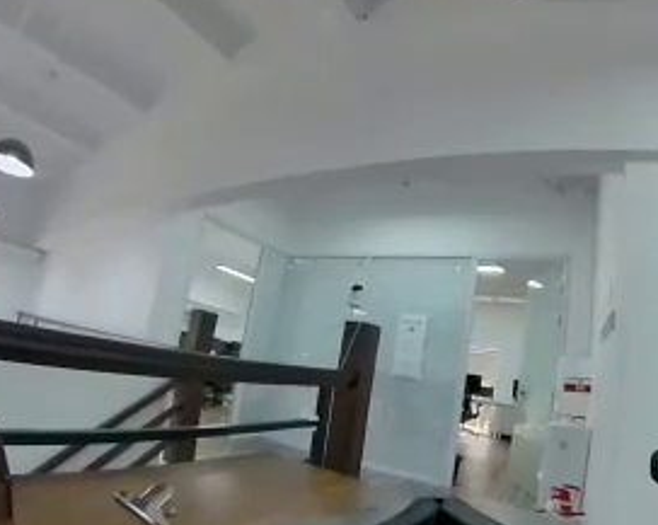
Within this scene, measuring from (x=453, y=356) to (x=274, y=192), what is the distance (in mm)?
2268

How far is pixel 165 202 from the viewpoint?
3.274 meters

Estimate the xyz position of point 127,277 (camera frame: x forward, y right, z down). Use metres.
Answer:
(3.798, -2.100, 0.104)

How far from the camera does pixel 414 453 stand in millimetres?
3335

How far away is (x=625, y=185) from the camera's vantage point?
1296 mm

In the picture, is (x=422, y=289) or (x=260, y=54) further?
(x=422, y=289)

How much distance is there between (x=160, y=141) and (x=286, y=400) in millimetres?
3087

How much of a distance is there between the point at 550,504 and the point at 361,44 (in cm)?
345.4

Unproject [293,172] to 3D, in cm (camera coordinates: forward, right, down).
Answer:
(239.9, -23.1, -56.9)

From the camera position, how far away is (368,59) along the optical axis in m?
2.386

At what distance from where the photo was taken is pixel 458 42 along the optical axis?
202.0cm

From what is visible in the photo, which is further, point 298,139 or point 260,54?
point 260,54

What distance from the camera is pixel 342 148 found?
87.63 inches

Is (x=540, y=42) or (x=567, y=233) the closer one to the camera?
(x=540, y=42)

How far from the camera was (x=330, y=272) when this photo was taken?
4.482 m

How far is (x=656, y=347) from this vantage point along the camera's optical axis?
1.032 m

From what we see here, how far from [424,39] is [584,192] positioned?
228.7 cm

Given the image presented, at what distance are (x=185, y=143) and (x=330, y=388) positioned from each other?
2723mm

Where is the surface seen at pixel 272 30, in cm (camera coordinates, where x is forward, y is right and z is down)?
(309.1, -57.0, -201.4)

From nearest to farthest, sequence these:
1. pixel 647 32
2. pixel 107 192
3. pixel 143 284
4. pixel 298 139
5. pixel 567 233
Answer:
pixel 647 32 → pixel 298 139 → pixel 567 233 → pixel 143 284 → pixel 107 192

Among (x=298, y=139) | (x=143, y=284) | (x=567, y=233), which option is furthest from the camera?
(x=143, y=284)

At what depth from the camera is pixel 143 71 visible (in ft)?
12.214

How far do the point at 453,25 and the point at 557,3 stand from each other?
2.150 feet
